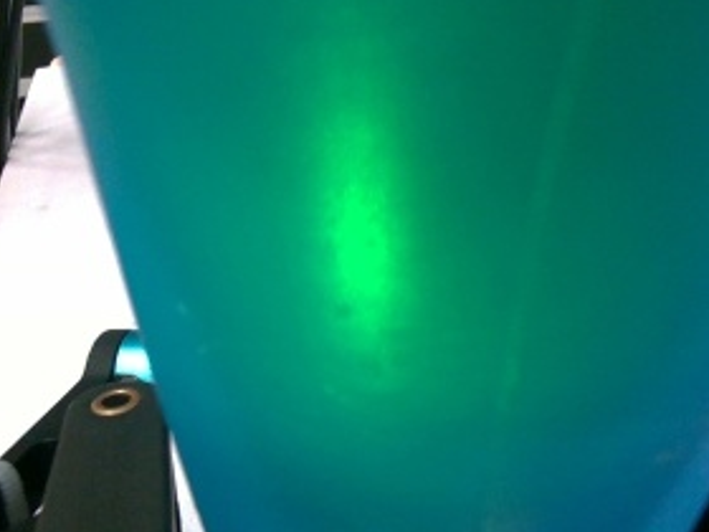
Q: Depth to point x=41, y=277, please. A rough figure will do. Don't use digits.
A: Twenty-one centimetres
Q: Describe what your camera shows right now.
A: A smooth blue-green surface with a bright green glow fills most of the view, with a black mechanical part at the lower left and a bright white area behind it.
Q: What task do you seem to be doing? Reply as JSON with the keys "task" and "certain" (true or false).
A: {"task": "holding or moving close to a smooth blue-green object", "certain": false}
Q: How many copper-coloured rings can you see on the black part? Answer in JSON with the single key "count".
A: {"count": 1}
